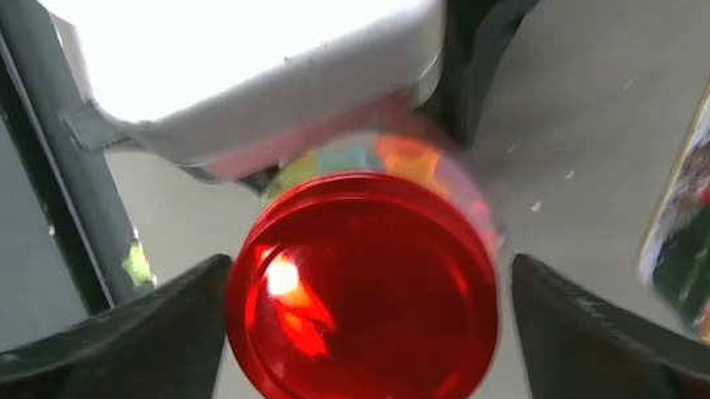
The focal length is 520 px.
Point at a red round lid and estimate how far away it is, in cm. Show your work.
Pixel: (361, 310)
Endpoints: (227, 305), (495, 305)
Apparent size = 495 − 227 = 268 px
Physical size ≈ 6.3 cm
Depth = focal length × physical size ÷ apparent size = 520 × 6.3 ÷ 268 = 12.2 cm
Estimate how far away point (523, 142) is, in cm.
23.1
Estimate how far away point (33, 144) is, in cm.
25.2
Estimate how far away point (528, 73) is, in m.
0.223
